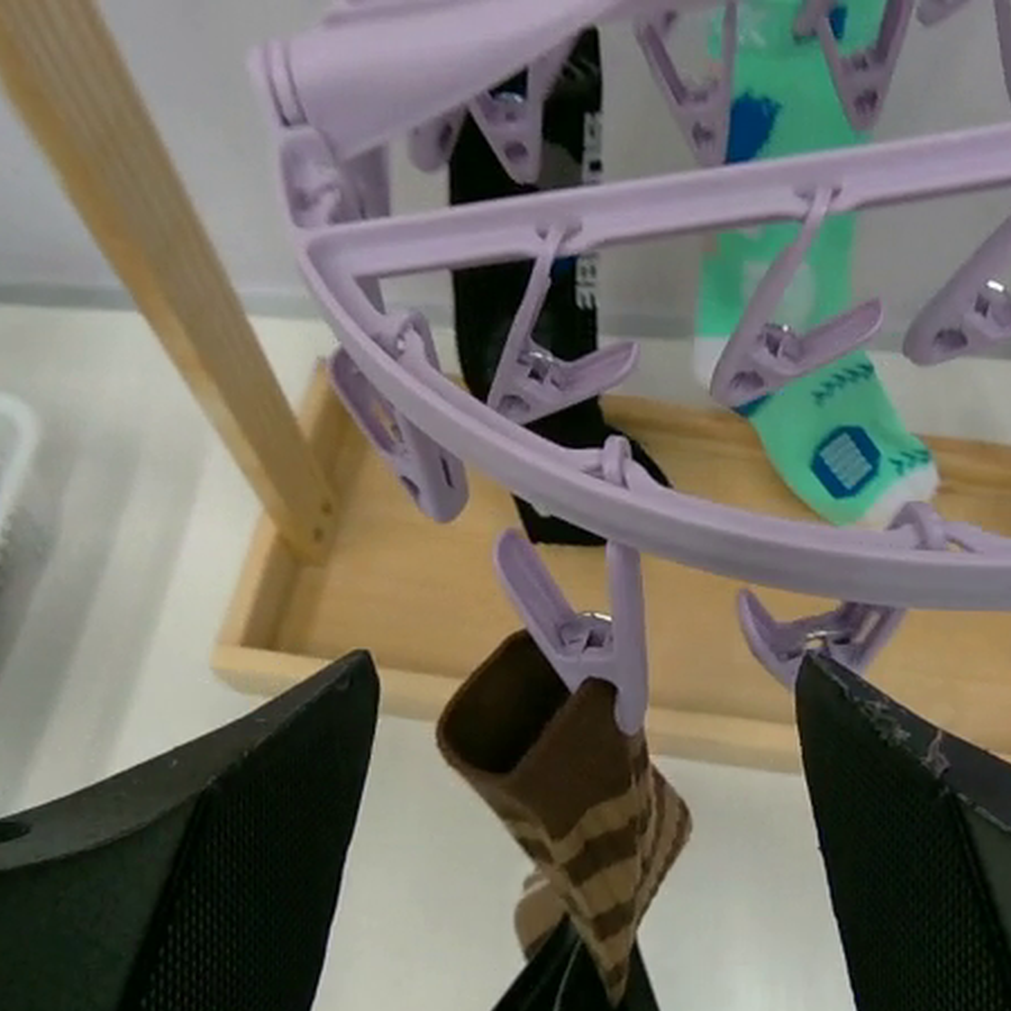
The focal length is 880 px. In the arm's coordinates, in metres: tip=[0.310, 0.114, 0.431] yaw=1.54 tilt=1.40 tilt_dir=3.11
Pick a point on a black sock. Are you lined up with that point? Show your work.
Black sock: pixel (486, 290)
Spot straight below the gripper: (581, 786)
Gap right in the picture ≈ -0.051 m
Gap up in the picture ≈ 0.269 m
Picture right, in the arm's axes = (cos(yaw), sin(yaw)) = (cos(1.54), sin(1.54)) = (0.031, 1.000)
Picture up, in the arm's axes = (-sin(yaw), cos(yaw)) = (-1.000, 0.031)
Move = gap right * picture right + gap up * picture up = -0.051 * (0.031, 1.000) + 0.269 * (-1.000, 0.031) = (-0.271, -0.043) m
New position = tip + move = (0.310, 0.114) + (-0.271, -0.043) = (0.039, 0.071) m
Length of the move = sqrt((-0.271)^2 + (-0.043)^2) = 0.274 m
Lined up (within 0.02 m)? 0.274 >= 0.02, so no
